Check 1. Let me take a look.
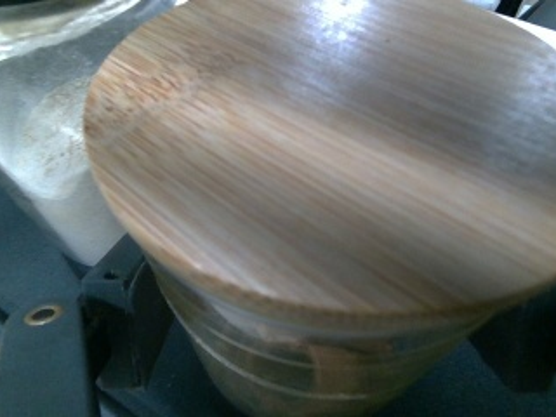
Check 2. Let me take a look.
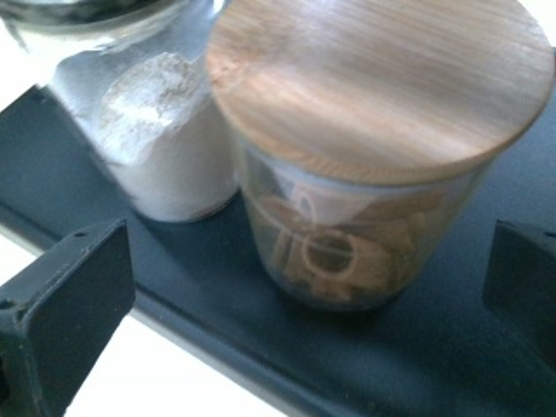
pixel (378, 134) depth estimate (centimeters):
6.4
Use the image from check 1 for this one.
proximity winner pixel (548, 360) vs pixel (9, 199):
pixel (548, 360)
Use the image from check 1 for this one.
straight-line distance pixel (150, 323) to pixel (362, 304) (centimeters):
5.5
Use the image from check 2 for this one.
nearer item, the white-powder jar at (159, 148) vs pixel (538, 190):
white-powder jar at (159, 148)
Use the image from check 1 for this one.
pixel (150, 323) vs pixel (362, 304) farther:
pixel (150, 323)
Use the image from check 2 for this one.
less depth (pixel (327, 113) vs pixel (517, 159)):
pixel (327, 113)
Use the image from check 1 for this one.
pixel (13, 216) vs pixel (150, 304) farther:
pixel (13, 216)
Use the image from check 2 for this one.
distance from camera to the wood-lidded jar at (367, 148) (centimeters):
6.2
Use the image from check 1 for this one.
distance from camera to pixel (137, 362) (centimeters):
7.0
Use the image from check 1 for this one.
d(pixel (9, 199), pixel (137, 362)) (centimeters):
10.7
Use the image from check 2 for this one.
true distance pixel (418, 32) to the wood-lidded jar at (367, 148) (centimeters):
3.2
